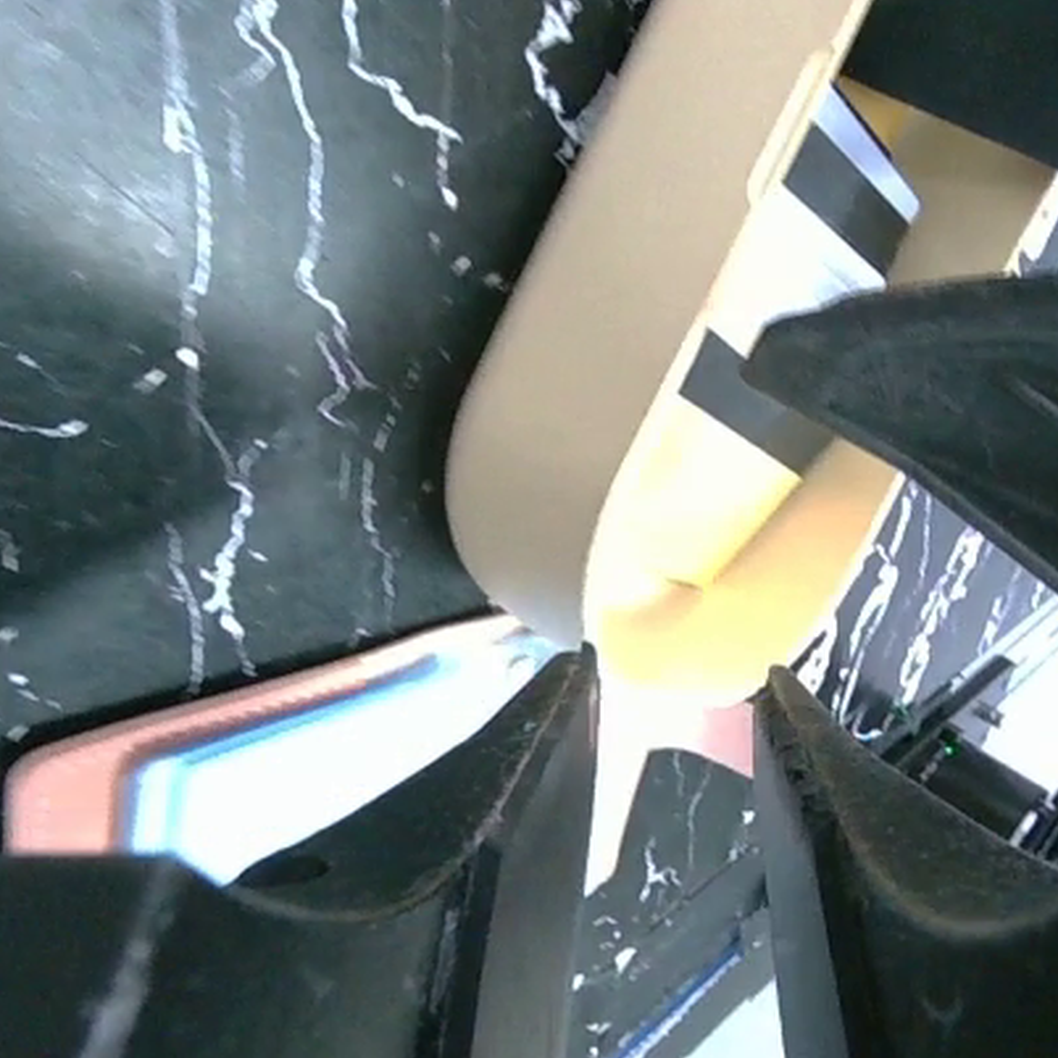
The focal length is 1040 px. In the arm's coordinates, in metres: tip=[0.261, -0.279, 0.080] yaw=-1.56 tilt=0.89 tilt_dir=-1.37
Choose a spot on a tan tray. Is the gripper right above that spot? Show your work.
Tan tray: at (572, 414)
Where the gripper would land: (391, 491)
Gap right in the image ≈ 0.016 m
Gap up in the image ≈ 0.021 m
Image right, in the arm's axes = (cos(yaw), sin(yaw)) = (cos(-1.56), sin(-1.56)) = (0.011, -1.000)
Image up, in the arm's axes = (-sin(yaw), cos(yaw)) = (1.000, 0.011)
Move = gap right * image right + gap up * image up = 0.016 * (0.011, -1.000) + 0.021 * (1.000, 0.011) = (0.021, -0.016) m
New position = tip + move = (0.261, -0.279) + (0.021, -0.016) = (0.282, -0.295) m
Distance to move = sqrt(0.021^2 + (-0.016)^2) = 0.026 m
Lined up (within 0.02 m)? 0.026 >= 0.02, so no
